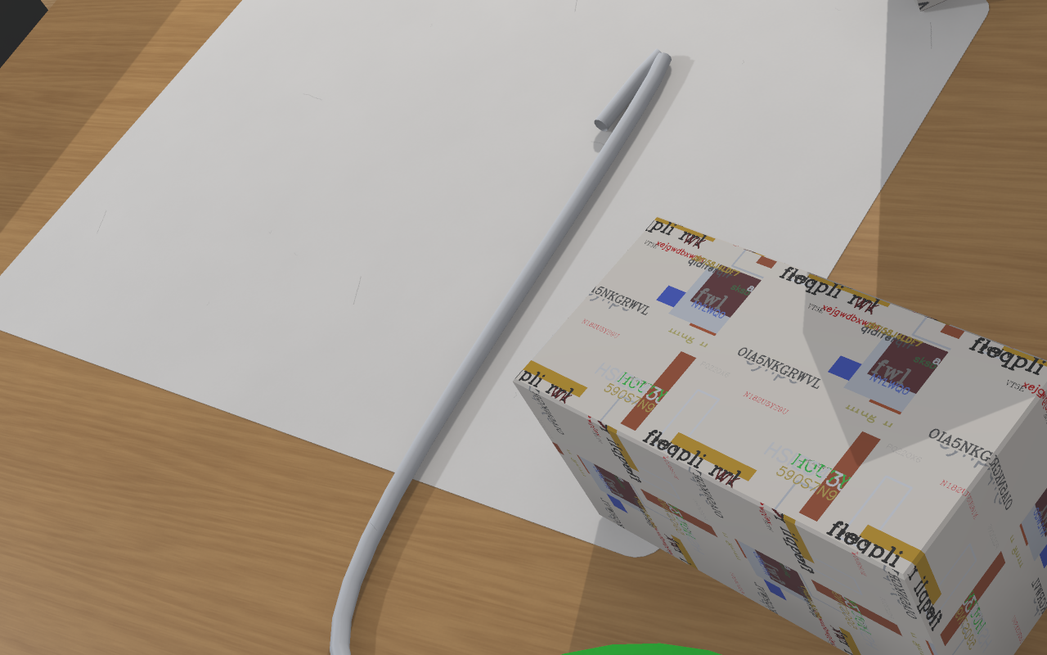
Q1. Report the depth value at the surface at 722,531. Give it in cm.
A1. Along the camera's viewing axis, the surface at 722,531 is 43 cm out.

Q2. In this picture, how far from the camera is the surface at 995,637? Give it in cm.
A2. The camera sees the surface at 995,637 at a depth of 40 cm.

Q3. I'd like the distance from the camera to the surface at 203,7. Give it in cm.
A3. The camera sees the surface at 203,7 at a depth of 80 cm.

